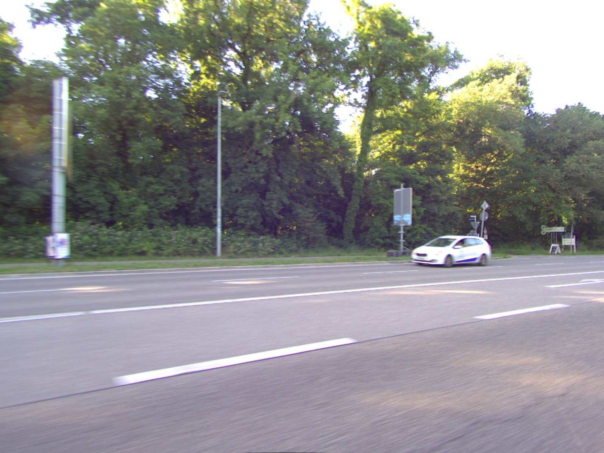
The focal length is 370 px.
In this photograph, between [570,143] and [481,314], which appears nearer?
[481,314]

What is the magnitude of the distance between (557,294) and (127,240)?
17.5m

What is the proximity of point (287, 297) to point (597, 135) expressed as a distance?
4515cm

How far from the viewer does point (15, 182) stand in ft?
54.9

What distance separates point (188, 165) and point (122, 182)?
4.07 meters

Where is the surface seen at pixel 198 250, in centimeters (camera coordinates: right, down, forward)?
(-558, 127, 1977)

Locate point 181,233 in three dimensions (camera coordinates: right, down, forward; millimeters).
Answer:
(-6488, 343, 19709)

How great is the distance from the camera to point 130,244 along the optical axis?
1771cm

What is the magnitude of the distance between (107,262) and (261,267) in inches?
228

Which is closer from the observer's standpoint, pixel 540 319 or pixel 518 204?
pixel 540 319

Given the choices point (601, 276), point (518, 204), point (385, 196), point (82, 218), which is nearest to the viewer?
point (601, 276)

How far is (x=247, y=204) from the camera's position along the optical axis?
2140cm

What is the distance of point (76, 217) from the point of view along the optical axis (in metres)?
20.6

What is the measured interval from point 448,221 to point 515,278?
18.5 m

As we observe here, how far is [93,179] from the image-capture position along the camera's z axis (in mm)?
18298

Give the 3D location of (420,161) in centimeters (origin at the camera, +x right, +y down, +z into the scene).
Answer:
(1089, -583, 3485)

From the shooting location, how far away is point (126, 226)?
19256mm

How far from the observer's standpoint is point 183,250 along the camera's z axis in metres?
19.3

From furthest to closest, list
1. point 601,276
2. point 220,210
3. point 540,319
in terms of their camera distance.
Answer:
1. point 220,210
2. point 601,276
3. point 540,319

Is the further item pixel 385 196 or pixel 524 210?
pixel 524 210

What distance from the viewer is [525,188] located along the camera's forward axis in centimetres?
3687

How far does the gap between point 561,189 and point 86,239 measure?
40.7 metres

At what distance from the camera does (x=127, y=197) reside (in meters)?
19.0
